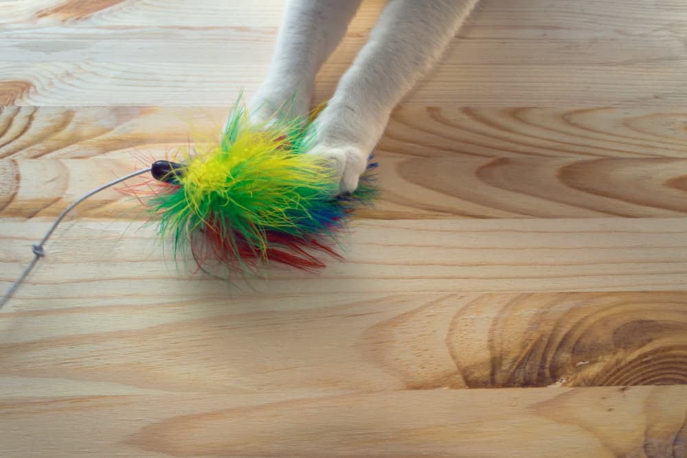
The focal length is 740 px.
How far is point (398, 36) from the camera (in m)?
0.516
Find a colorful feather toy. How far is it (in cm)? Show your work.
Location: (253, 198)
Endpoints: (133, 192), (372, 198)
Size in the image = √((372 - 133)² + (198 - 192)²) = 239 px
Physical size ≈ 14.5 cm
Depth = focal length · physical size / size in the image = 740 · 14.5 / 239 = 44.9 cm
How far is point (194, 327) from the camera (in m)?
0.424
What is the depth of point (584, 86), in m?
0.537
